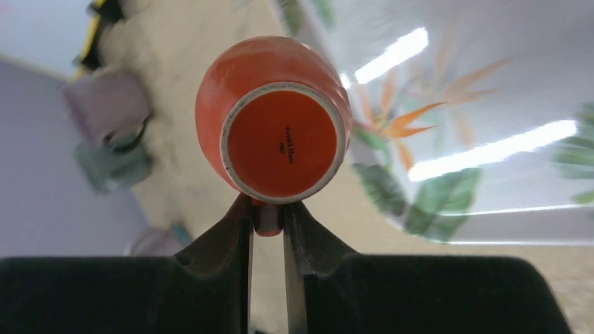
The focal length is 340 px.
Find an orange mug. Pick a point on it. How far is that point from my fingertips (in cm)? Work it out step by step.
Where the fingertips would meet: at (269, 196), depth ~ 15.0 cm
Orange mug: at (272, 100), depth ~ 9.8 cm
Ahead = object depth - fingertip depth = 9.8 - 15.0 = -5.2 cm
Right of the fingertips ~ 0.2 cm
Down from the fingertips ~ -3.3 cm
Total distance = sqrt(ahead**2 + right**2 + down**2) = sqrt((-5.2)**2 + 0.2**2 + (-3.3)**2) = 6.2 cm
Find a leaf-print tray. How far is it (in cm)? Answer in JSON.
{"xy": [459, 48], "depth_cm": 17.0}
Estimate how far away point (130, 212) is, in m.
0.728
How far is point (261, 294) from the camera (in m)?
0.484
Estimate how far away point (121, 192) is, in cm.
72.6
